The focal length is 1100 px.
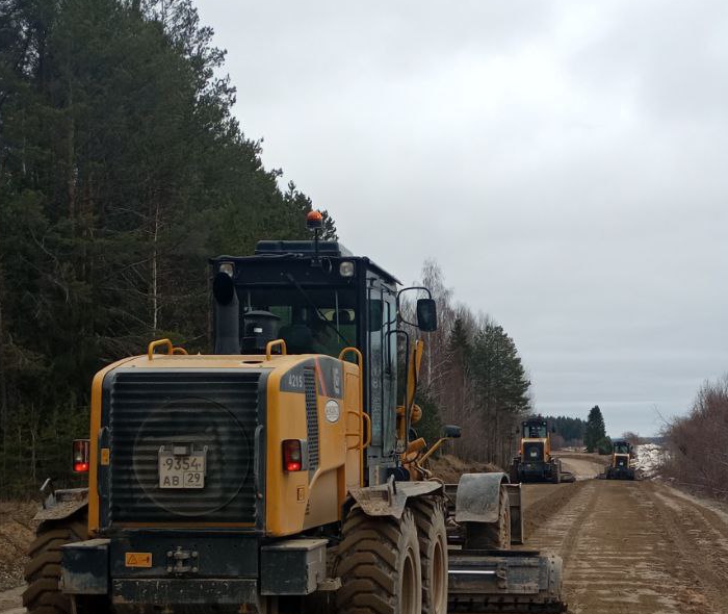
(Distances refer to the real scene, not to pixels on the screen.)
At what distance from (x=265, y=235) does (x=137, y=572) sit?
24.2 metres

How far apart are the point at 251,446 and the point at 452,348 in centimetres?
6479

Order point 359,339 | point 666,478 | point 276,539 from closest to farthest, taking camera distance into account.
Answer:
point 276,539 → point 359,339 → point 666,478

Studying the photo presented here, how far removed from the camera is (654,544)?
20.3 metres

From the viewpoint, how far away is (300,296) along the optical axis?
978 centimetres

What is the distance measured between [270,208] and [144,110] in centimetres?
849

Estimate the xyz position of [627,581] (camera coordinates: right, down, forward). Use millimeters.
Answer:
(3548, 3688, 14647)

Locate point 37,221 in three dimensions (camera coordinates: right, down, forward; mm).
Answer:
(-7328, -1913, 24896)

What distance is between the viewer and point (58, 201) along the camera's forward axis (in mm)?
26598

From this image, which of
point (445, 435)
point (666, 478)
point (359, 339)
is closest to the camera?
point (359, 339)

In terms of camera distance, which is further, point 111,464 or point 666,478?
point 666,478

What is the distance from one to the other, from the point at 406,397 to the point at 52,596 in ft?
13.8

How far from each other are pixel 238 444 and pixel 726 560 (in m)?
13.0

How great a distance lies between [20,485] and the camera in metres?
21.2

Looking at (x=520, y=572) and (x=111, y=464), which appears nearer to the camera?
(x=111, y=464)

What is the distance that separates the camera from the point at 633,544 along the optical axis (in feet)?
66.4

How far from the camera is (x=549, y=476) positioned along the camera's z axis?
2198 inches

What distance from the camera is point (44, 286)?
84.7ft

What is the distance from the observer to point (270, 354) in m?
8.47

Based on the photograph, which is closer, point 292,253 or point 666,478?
point 292,253

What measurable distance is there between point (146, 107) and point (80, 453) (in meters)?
19.9

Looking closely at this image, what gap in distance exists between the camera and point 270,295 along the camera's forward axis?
386 inches

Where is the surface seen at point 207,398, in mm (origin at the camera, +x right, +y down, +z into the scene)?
(-1081, 630, 7579)
